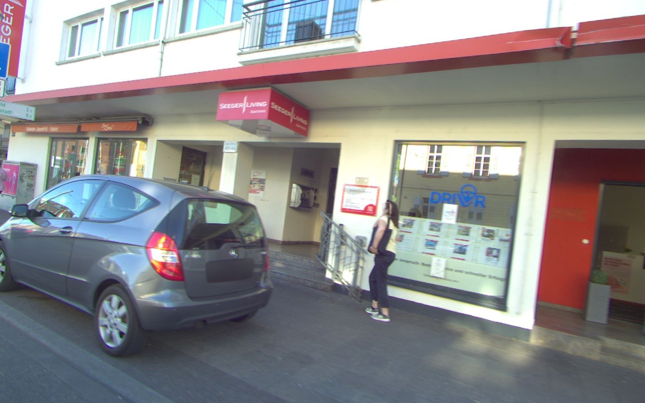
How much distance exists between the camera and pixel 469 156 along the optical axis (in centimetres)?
1110

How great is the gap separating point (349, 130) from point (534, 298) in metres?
3.95

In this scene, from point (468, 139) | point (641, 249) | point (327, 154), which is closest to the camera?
point (468, 139)

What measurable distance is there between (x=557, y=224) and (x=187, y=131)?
8.29 meters

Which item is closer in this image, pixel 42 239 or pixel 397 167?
pixel 42 239

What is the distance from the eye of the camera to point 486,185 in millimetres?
10363

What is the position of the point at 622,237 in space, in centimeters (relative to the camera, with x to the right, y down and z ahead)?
(1002, 116, 1215)

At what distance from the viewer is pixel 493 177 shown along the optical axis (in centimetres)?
1027

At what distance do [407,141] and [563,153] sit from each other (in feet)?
9.88

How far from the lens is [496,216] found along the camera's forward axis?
10.2 metres

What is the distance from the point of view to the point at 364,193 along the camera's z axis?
6510mm

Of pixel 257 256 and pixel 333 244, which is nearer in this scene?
pixel 257 256

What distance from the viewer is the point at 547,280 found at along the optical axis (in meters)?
6.69

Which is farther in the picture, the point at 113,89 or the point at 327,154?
the point at 327,154

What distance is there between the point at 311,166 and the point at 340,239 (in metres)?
4.52

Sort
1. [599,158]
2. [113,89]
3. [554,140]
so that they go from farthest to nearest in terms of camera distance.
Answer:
[113,89] → [599,158] → [554,140]

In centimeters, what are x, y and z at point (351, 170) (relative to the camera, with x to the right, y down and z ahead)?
(53, -54, 669)

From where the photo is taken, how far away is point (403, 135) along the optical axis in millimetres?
6253

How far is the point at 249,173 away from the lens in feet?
27.9

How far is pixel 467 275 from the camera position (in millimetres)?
5696

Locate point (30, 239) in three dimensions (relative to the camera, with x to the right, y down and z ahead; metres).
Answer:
(-3.28, 0.41, 4.04)

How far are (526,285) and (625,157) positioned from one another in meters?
3.20

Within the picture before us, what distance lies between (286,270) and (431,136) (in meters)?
3.77
